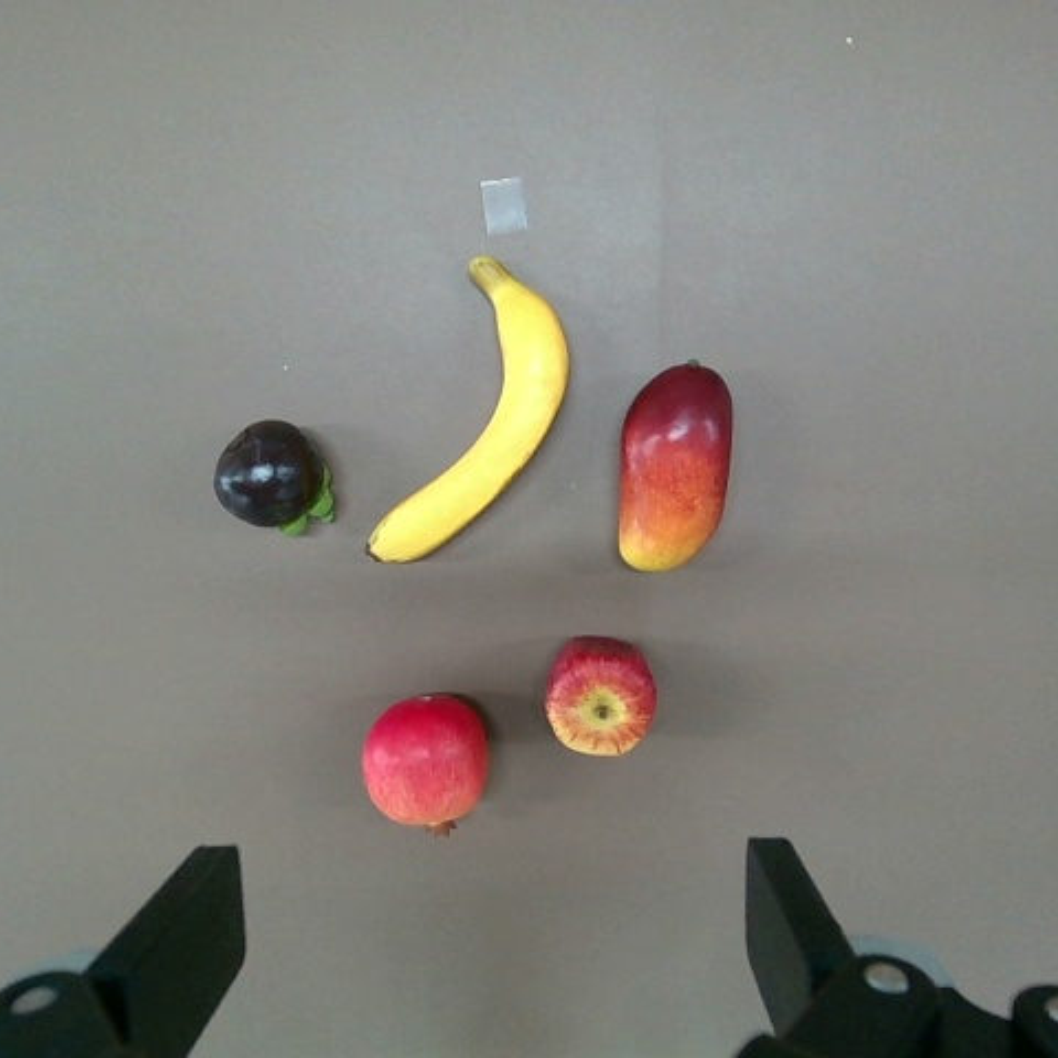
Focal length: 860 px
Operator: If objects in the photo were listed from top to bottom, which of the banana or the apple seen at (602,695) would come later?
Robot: the apple
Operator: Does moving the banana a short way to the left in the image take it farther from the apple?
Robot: yes
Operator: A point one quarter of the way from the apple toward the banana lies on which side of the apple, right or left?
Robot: left
